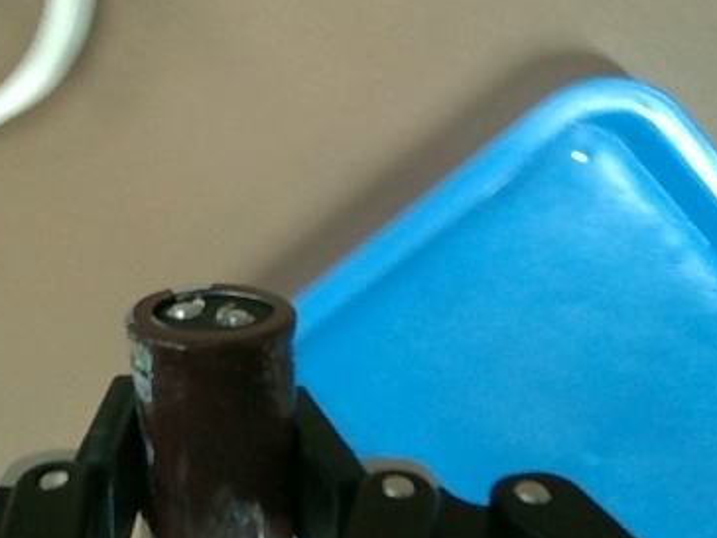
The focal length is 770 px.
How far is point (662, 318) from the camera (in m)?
0.35
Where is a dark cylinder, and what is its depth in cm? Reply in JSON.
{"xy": [209, 347], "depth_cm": 12.0}
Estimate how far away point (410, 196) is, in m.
0.35
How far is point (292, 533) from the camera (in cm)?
13.8
